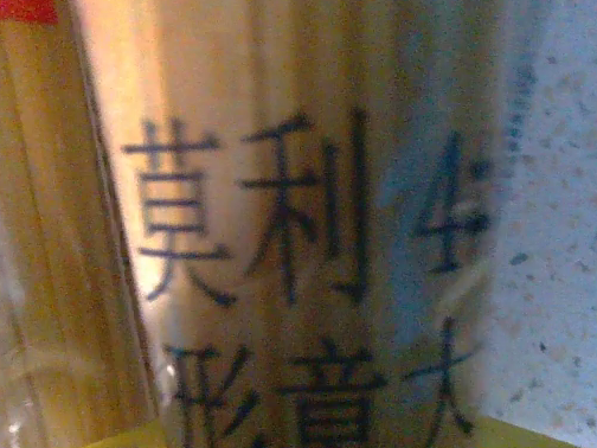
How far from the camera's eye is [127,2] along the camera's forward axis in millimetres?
45

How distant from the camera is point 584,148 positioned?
0.08 meters

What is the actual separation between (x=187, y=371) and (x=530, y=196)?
6.6cm

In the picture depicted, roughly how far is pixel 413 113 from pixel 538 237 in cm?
5.2

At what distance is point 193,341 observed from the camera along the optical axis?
0.05m

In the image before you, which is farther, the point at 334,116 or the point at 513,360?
the point at 513,360

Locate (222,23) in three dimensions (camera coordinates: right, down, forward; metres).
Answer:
(-0.007, -0.018, 0.043)

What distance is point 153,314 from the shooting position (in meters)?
0.05

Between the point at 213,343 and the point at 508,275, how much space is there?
61 millimetres

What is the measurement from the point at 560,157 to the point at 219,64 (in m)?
0.07

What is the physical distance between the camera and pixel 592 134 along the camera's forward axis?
79mm

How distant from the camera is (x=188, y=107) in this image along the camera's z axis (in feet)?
0.15

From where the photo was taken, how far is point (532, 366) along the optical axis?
3.56 inches

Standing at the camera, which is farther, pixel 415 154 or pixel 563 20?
pixel 563 20

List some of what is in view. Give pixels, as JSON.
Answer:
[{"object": "clear pack", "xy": [295, 261]}]

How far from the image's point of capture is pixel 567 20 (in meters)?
0.07

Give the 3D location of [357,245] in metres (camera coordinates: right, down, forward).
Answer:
(0.006, 0.002, 0.048)
